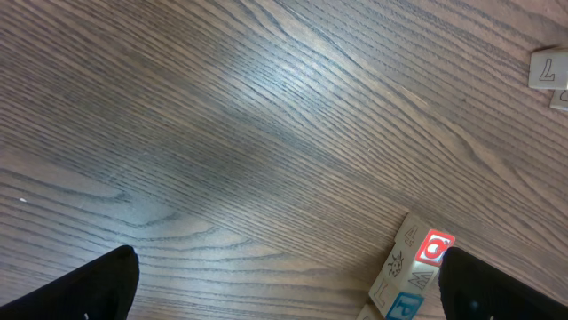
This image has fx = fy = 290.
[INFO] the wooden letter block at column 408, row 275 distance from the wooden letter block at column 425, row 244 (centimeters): 3.0
